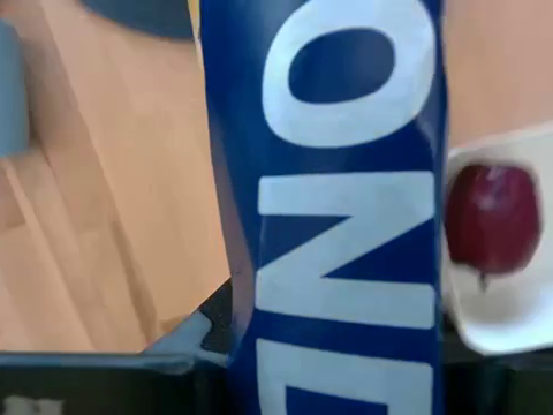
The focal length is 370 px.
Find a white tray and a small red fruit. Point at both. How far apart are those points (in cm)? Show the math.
White tray: at (540, 309), depth ≈ 25.4 cm
Small red fruit: at (492, 208), depth ≈ 25.0 cm
Difference in the image plane ≈ 7.8 cm
Depth difference = 25.4 − 25.0 = 0.4 cm
Distance = √(difference in the image plane² + depth difference²) = √(7.8² + 0.4²) = 7.8 cm
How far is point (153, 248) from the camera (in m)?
0.35
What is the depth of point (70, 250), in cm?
35.5
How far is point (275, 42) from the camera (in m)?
0.06
